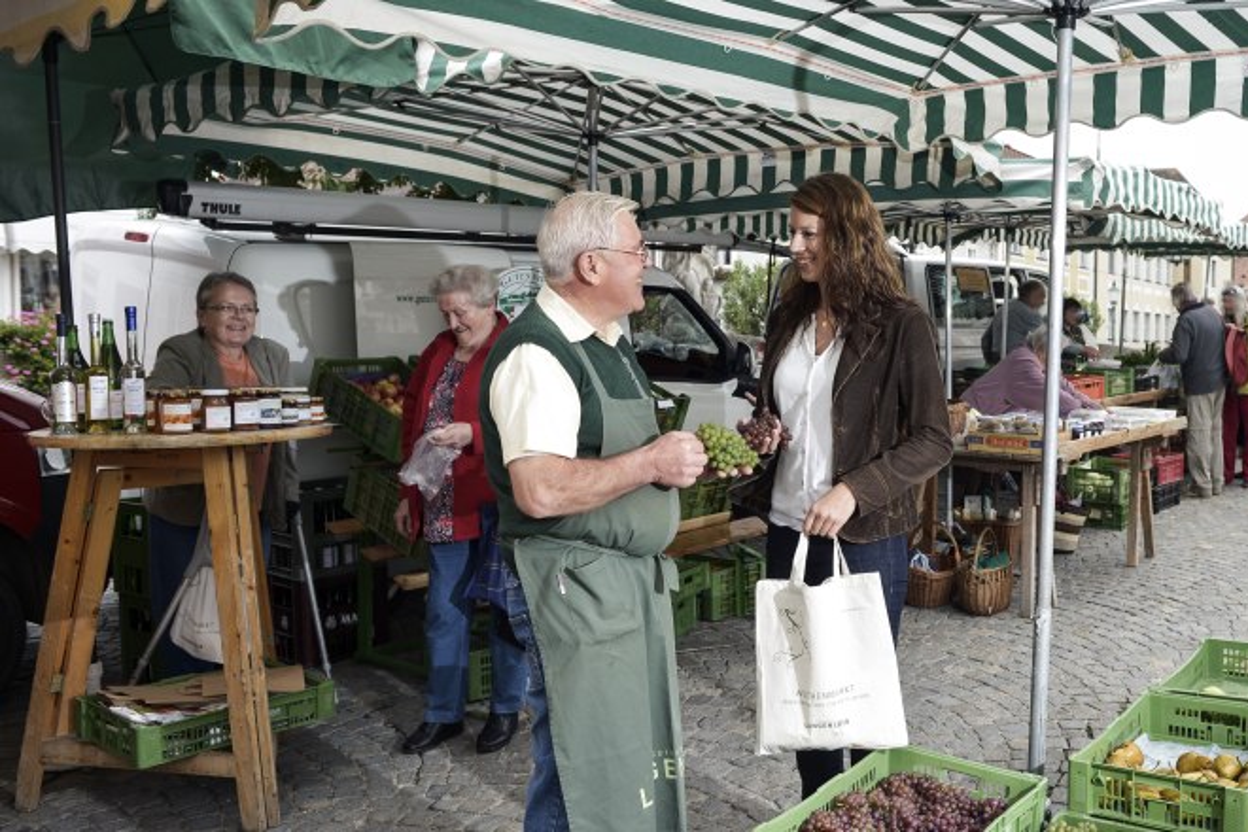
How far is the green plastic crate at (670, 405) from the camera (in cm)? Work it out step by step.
Edge pixels: (662, 387), (662, 433)
Real size ≈ 23.6 cm
Apparent size = 433 − 387 = 46 px
Focal length ≈ 1130 px
Depth = focal length × real size / apparent size = 1130 × 23.6 / 46 = 579.7 cm
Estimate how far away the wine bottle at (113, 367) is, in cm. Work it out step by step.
Edge pixels: (108, 318), (119, 428)
Real size ≈ 38.5 cm
Apparent size = √((119 − 108)² + (428 − 318)²) = 111 px
Depth = focal length × real size / apparent size = 1130 × 38.5 / 111 = 391.9 cm
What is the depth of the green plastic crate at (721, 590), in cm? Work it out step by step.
Edge pixels: (721, 559), (718, 621)
Real size ≈ 35.7 cm
Apparent size = √((721 − 718)² + (621 − 559)²) = 62 px
Depth = focal length × real size / apparent size = 1130 × 35.7 / 62 = 650.7 cm
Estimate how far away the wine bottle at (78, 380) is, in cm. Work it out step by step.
Edge pixels: (71, 323), (84, 430)
Real size ≈ 37.9 cm
Apparent size = √((84 − 71)² + (430 − 323)²) = 108 px
Depth = focal length × real size / apparent size = 1130 × 37.9 / 108 = 396.5 cm
